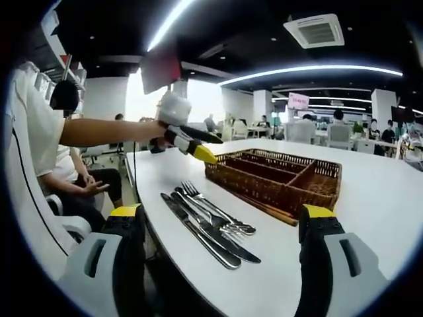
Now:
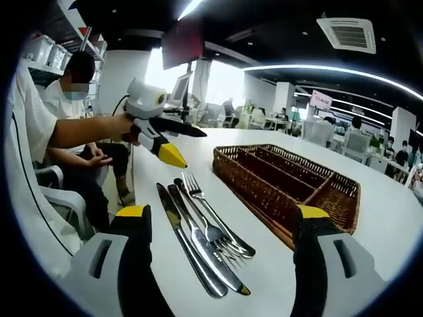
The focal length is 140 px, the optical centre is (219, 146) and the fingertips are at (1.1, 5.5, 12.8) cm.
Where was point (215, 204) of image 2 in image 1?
[214, 200]
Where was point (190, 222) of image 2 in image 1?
[196, 216]
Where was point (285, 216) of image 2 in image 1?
[274, 200]
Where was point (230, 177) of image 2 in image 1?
[223, 179]
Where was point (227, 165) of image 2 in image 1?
[218, 170]
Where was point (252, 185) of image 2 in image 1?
[242, 182]
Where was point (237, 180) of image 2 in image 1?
[229, 180]
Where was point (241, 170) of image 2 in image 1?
[231, 171]
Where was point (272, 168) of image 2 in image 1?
[258, 166]
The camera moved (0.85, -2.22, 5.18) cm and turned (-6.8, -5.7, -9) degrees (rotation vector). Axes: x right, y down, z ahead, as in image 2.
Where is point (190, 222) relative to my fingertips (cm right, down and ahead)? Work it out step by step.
Match in image 1: (196, 216)
Lens distortion: noticeable, but triangulation still works here
Without the rotation = (196, 216) rotated by (6.8, 5.7, 9) degrees = (202, 192)
Disparity in y = 192 − 222 = -30 px
Pixels from centre = 192 − 146 = 46 px
Depth = (focal length × move down − pixels from centre × move ahead) / disparity = (140 × (-2.22) − 46 × 5.18) / (-30) = (-310.8 − 238.28) / (-30) = -549.08 / (-30) = 18.3 cm
Right of the camera ≈ -4.3 cm
Down from the camera ≈ 11.4 cm
Offset = (right, down, depth) − fingertips = (-4.3, 11.4, 18.3) − (1.1, 5.5, 12.8) = (-5.4, 5.9, 5.5) cm
Would closing now pinch that exact spot? no
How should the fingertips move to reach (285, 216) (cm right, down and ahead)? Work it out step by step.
Match in image 1: (274, 200)
Lens distortion: too large to triangulate
Depth ≈ 17.8 cm
Right of the camera ≈ 10.0 cm
Down from the camera ≈ 10.7 cm
Offset = (right, down, depth) − fingertips = (10.0, 10.7, 17.8) − (1.1, 5.5, 12.8) = (8.9, 5.2, 5.0) cm
Would closing now pinch that exact spot? no
